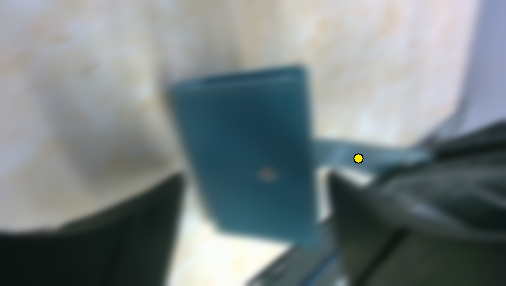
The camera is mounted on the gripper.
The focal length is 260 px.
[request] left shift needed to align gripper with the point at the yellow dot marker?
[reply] nope
